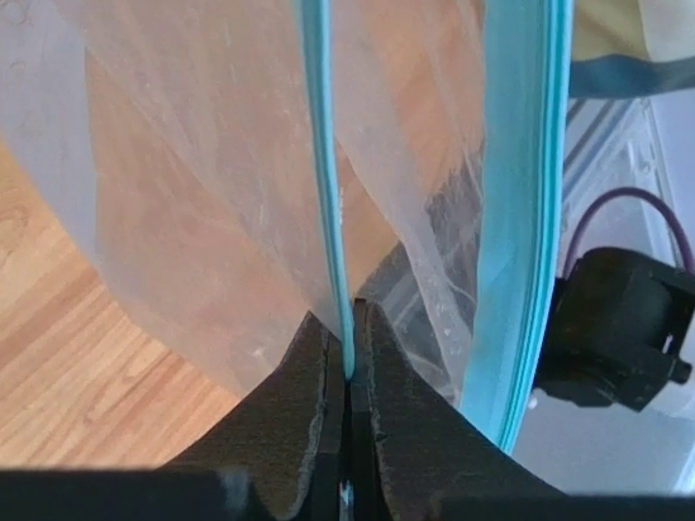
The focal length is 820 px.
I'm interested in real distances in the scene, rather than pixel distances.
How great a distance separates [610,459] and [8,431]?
60.4 cm

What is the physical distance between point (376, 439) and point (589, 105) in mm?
617

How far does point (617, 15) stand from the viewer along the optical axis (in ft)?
1.566

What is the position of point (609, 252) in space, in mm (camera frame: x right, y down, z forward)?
(150, -5, 469)

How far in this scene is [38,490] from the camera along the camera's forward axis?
0.034m

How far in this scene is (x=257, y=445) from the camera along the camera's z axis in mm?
83

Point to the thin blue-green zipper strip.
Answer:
[317, 91]

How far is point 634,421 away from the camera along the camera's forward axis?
0.817 m

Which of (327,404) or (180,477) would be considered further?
(327,404)

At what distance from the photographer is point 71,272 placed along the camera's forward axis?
0.348 meters

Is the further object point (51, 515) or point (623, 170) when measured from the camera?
point (623, 170)

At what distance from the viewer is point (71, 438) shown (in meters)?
0.360

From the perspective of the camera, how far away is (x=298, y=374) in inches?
4.13

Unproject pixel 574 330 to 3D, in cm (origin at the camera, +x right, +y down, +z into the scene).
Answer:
(12.4, 3.8, 45.3)

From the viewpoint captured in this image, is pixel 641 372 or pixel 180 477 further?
pixel 641 372

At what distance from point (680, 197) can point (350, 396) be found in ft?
2.539

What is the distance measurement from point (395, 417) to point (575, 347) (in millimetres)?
379

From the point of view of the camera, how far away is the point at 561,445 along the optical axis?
704 millimetres
